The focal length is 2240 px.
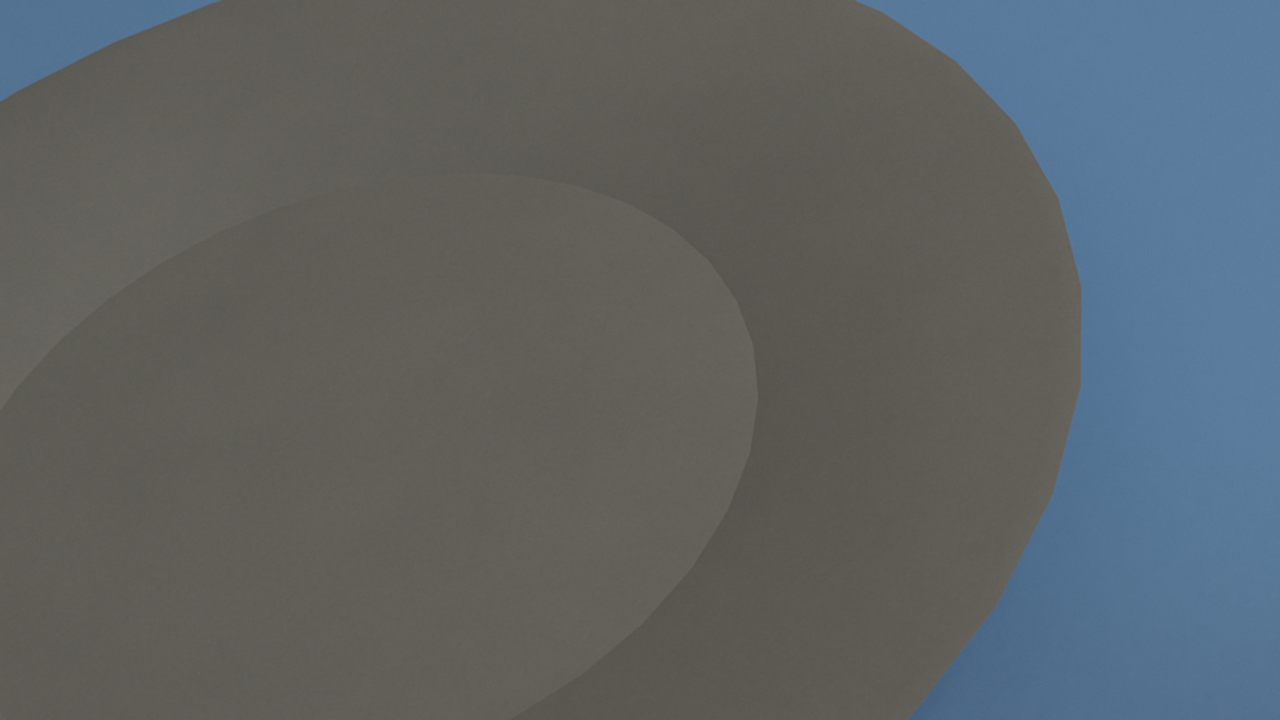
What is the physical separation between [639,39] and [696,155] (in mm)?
28

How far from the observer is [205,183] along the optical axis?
36.1 cm

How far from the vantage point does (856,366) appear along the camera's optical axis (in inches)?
11.63

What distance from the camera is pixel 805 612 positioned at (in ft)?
0.866

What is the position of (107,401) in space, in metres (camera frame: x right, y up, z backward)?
(-0.079, -0.006, -0.332)

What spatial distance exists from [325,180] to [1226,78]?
0.141 meters

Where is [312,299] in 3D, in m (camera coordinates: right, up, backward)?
(-0.050, 0.009, -0.339)

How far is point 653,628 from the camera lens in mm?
276

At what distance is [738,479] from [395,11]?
0.121 metres

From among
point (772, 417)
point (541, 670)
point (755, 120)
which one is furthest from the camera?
point (755, 120)

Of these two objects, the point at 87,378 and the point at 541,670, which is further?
the point at 87,378

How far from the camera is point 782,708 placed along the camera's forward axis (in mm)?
252

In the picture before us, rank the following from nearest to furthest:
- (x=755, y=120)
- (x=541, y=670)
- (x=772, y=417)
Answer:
(x=541, y=670) < (x=772, y=417) < (x=755, y=120)

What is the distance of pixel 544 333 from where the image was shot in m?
0.322

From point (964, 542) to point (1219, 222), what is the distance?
0.080m

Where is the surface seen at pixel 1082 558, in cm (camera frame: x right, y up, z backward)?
(5.5, -2.4, -27.6)

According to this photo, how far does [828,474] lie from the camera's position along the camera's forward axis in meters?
0.283

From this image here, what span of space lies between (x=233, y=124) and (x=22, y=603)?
0.315 ft

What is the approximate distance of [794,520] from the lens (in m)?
0.279

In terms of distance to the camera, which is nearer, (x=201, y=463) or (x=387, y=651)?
(x=387, y=651)

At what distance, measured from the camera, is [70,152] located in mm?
366

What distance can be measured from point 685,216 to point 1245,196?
81mm
